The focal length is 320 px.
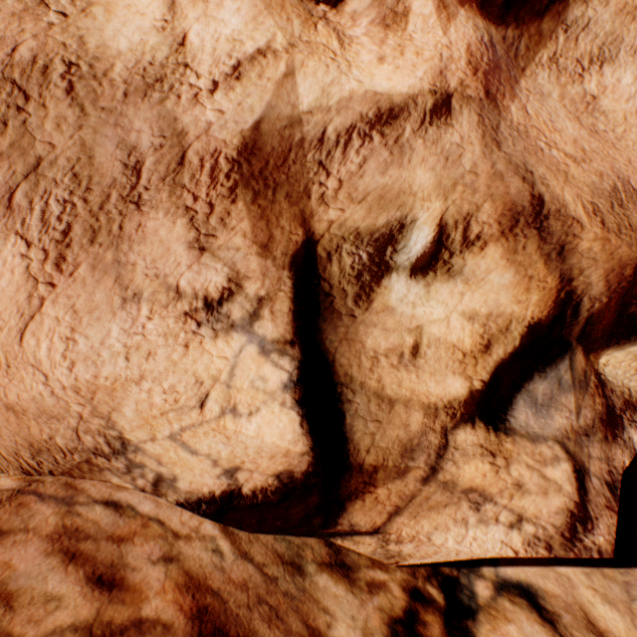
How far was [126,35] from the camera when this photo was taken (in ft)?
7.01

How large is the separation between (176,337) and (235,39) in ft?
6.89

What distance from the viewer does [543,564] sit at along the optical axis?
11.1 ft

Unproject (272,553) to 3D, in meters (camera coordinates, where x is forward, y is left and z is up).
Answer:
(2.64, 0.38, -1.95)

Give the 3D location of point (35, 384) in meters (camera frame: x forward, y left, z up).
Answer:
(2.19, 1.94, -0.45)

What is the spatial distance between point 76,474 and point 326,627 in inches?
89.4

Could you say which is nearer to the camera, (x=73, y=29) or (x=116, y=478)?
(x=73, y=29)

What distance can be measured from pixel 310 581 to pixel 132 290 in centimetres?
260

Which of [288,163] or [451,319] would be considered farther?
[451,319]

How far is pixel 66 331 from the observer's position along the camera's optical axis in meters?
2.08

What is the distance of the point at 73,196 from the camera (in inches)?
80.8

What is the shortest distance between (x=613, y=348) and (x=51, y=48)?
5098mm

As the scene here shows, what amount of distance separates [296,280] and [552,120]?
2.75 meters

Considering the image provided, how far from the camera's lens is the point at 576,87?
320 cm

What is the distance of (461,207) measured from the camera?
2.40m

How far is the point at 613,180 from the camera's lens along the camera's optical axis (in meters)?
2.77

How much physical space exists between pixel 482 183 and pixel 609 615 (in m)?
4.24

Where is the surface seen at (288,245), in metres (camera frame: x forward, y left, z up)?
(2.39, 0.23, 0.55)

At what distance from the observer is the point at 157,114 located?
2.12 m

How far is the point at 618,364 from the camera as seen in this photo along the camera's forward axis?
314 centimetres
